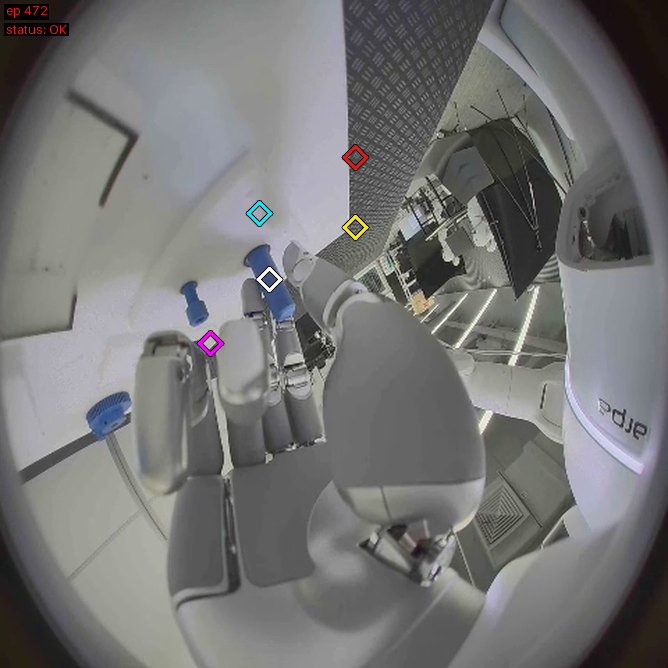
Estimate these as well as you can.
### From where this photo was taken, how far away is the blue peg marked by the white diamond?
Close to 0.119 metres.

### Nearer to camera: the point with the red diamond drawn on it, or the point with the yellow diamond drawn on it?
The point with the red diamond drawn on it sits closer.

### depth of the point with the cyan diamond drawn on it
About 0.097 metres from the camera.

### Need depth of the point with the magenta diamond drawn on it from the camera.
Maybe 0.225 metres.

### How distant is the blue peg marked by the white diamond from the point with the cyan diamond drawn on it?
About 0.035 metres apart.

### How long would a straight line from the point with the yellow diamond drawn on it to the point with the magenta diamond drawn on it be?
Around 0.230 metres, point to point.

